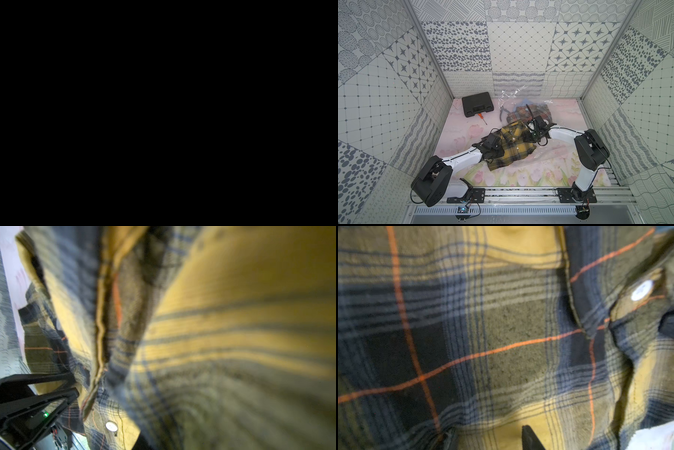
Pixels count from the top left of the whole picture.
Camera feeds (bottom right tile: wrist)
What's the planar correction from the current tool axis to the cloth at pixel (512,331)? Needs 0.012 m to the right and 0.054 m up to point at the cloth at pixel (512,331).
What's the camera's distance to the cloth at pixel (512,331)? The cloth at pixel (512,331) sits about 0.090 m away.
